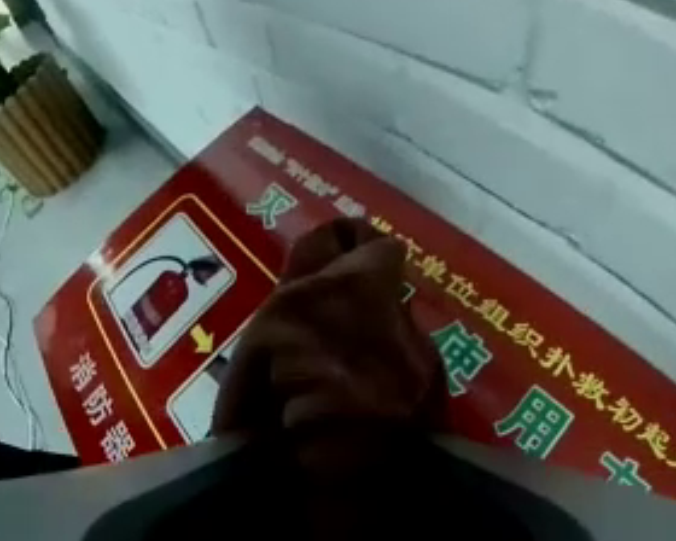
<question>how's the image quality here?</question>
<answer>soft and a bit blurry, foreground in shadow</answer>
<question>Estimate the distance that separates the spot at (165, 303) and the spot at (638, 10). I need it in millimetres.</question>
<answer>Roughly 207 millimeters.</answer>
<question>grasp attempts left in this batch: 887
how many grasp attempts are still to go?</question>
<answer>887 attempts</answer>
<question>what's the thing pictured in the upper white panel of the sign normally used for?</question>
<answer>putting out small fires</answer>
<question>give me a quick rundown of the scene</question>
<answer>A red sign with Chinese text and pictures lies at an angle beside a white painted block wall. A dark, brownish shape in the foreground covers part of the sign. A tan ribbed container sits at the upper left, with a thin pale cable below it.</answer>
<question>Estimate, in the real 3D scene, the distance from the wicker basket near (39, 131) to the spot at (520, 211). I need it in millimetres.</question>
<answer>Roughly 1348 millimeters.</answer>
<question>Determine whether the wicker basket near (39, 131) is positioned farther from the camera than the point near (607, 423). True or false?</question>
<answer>True.</answer>
